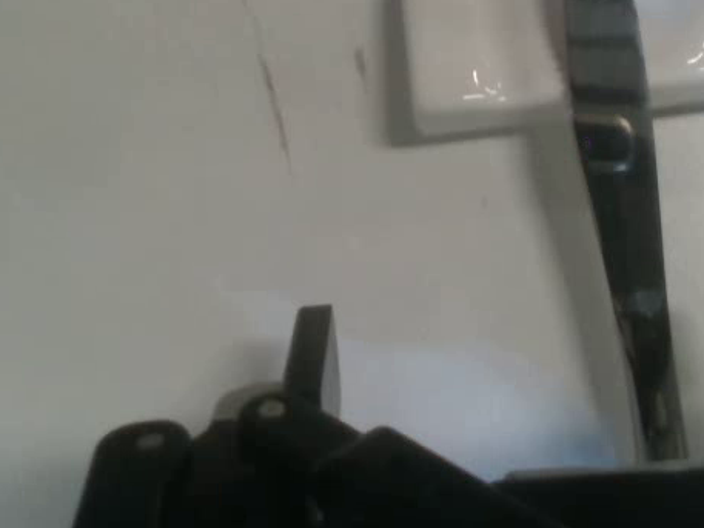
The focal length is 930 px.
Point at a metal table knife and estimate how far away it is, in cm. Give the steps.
Position in the image: (604, 59)
Opposite edges: (577, 134), (650, 124)
Apparent size = sqrt((650 - 577)^2 + (134 - 124)^2) = 74 px
Real size: about 1.6 cm
Distance = focal length * real size / apparent size = 930 * 1.6 / 74 = 20.1 cm
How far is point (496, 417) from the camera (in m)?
0.223
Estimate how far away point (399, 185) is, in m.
0.233
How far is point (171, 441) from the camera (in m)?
0.119
